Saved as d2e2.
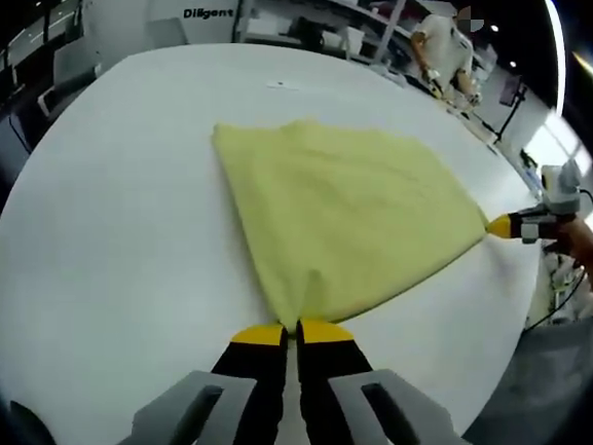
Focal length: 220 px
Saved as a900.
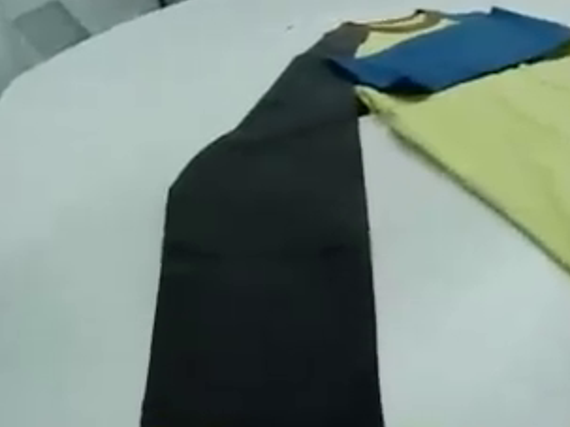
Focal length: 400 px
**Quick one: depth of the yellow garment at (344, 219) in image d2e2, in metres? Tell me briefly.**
Looks like 0.181 m.

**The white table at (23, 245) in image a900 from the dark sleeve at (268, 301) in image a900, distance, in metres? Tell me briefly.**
Roughly 0.199 m.

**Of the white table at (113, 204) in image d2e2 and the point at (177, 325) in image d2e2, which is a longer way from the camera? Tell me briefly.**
the white table at (113, 204) in image d2e2

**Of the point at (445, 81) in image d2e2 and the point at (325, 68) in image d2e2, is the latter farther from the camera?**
No.

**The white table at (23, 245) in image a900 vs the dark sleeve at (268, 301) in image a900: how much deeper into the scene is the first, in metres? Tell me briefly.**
The white table at (23, 245) in image a900 sits 0.074 m further back.

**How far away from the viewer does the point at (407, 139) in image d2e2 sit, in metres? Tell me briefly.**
About 0.344 m.

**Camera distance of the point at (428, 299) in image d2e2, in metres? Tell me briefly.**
The depth is 0.164 m.

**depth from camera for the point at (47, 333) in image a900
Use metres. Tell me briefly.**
0.179 m from the camera.

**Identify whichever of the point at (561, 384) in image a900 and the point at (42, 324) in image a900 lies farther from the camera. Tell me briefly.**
the point at (42, 324) in image a900

